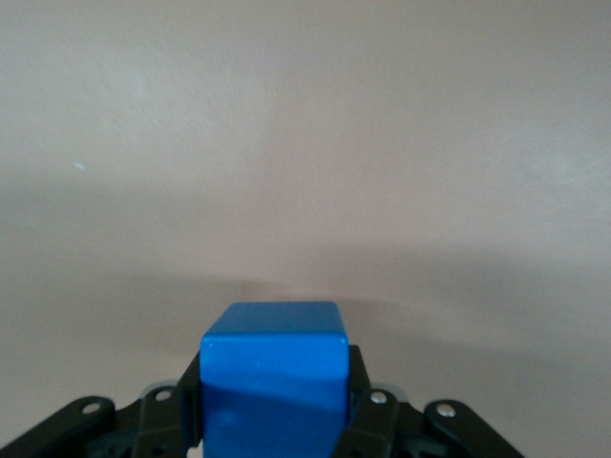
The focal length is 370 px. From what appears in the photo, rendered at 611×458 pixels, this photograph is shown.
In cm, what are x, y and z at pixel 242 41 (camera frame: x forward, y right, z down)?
(20.5, -3.6, -10.6)

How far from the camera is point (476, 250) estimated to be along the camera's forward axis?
215mm

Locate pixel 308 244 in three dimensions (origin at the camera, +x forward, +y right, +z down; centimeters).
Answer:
(21.8, 0.1, 0.8)

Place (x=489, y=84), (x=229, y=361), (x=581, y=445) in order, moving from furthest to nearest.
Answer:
1. (x=581, y=445)
2. (x=489, y=84)
3. (x=229, y=361)

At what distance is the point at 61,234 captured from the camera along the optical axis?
22.4cm

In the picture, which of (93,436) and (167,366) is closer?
(93,436)

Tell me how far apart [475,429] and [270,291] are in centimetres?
14.3

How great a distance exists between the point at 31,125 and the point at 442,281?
26.0cm

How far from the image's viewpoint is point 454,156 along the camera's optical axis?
0.21 metres

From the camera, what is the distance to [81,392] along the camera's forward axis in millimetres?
238

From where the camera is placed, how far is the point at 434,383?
226mm

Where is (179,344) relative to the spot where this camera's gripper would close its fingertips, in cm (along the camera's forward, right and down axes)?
(6.6, -7.0, 1.2)

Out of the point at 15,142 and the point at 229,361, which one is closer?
the point at 229,361

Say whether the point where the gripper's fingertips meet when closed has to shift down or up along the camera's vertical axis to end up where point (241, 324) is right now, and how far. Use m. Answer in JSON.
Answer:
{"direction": "up", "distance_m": 0.026}

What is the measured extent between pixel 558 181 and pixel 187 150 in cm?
21.3

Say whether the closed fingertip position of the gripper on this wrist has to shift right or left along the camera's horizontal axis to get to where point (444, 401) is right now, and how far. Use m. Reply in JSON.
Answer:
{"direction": "right", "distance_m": 0.051}

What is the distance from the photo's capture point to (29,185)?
0.22 metres

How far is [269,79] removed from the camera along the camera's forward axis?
8.15 inches

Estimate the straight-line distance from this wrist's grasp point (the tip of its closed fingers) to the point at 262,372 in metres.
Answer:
0.05

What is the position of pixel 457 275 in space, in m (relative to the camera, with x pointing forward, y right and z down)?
(0.217, 0.088, 0.026)

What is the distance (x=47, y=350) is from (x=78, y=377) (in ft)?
0.09

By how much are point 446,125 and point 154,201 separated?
0.17m

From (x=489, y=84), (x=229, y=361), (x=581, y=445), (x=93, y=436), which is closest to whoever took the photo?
(x=93, y=436)

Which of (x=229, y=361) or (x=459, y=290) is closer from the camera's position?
(x=229, y=361)

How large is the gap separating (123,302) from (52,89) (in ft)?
0.44

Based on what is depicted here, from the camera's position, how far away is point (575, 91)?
0.659ft

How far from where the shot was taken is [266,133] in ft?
0.69
